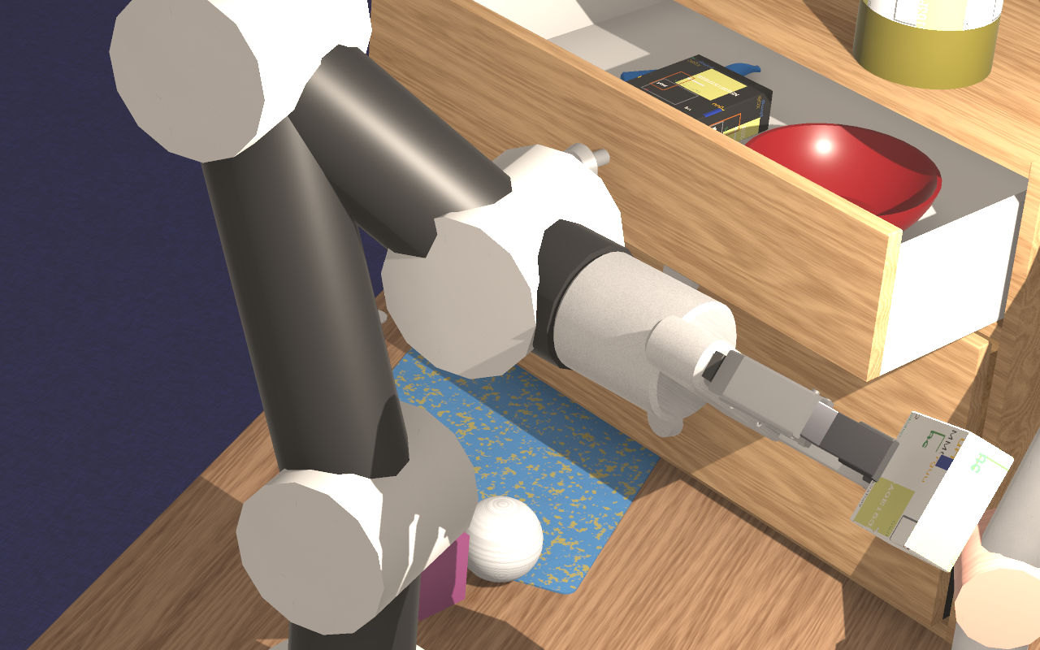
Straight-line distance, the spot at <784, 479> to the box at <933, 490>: 0.5 m.
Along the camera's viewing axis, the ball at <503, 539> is 1.9 m out.
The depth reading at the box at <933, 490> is 1.4 m.
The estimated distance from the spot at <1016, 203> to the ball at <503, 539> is 0.4 m.
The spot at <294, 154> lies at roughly 1.6 m from the camera.
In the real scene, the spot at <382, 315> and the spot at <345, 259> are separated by 0.6 m, point to point.
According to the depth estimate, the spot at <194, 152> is 1.6 m from the camera.
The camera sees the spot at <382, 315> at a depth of 2.2 m.
